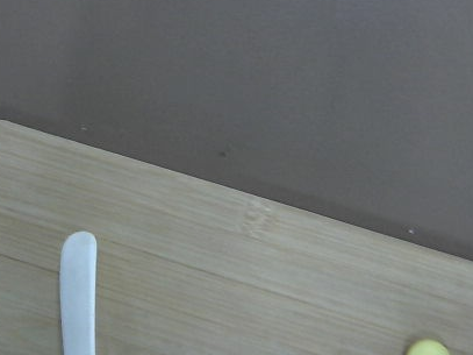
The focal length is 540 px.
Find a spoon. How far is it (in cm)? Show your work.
Location: (80, 247)
Edges: (62, 322), (94, 321)
Size in the image = √((94 - 62)² + (322 - 321)²) = 32 px
Real size ≈ 1.6 cm
Depth = focal length × real size / size in the image = 540 × 1.6 / 32 = 27.0 cm
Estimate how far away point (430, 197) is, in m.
0.281
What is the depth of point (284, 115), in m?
0.285
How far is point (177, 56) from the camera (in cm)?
28.7
